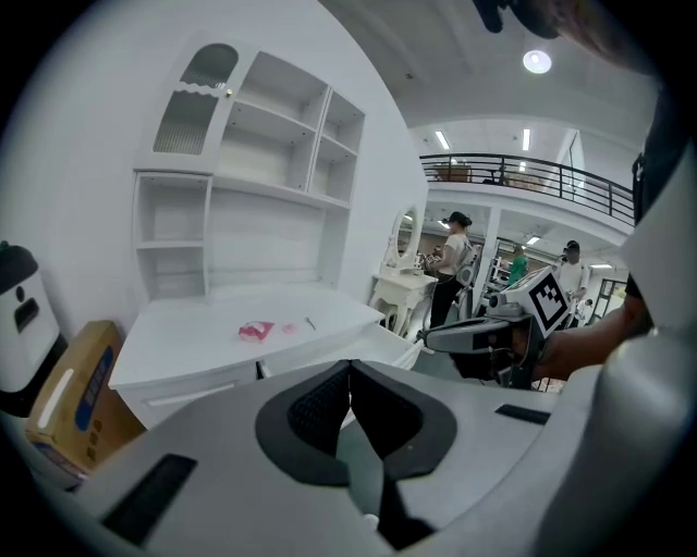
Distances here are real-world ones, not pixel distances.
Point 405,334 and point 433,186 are 12.7 feet apart.
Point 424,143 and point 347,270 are 17.9 feet apart.
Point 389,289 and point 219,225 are 4.8 feet apart.
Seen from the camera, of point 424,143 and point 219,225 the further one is point 424,143.
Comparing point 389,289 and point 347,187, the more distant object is point 389,289.
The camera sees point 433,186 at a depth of 12.0 feet.
